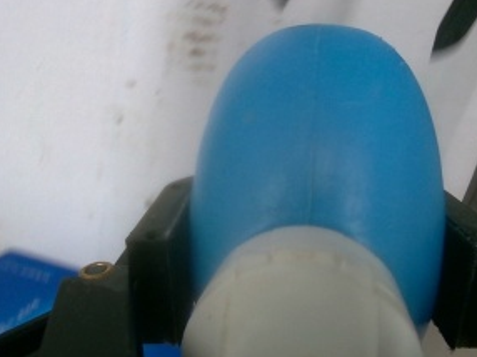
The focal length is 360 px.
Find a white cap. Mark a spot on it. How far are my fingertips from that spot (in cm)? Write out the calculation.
Where the fingertips would meet: pixel (294, 214), depth ≈ 11.4 cm
White cap: pixel (301, 326), depth ≈ 5.4 cm
Forward = object depth − fingertip depth = 5.4 − 11.4 = -6.0 cm
Right of the fingertips ≈ -0.4 cm
Down from the fingertips ≈ 1.3 cm
Straight-line distance = √(forward² + right² + down²) = √((-6.0)² + (-0.4)² + 1.3²) = 6.2 cm
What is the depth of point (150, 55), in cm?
28.7
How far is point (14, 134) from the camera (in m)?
0.32
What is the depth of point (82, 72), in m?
0.29
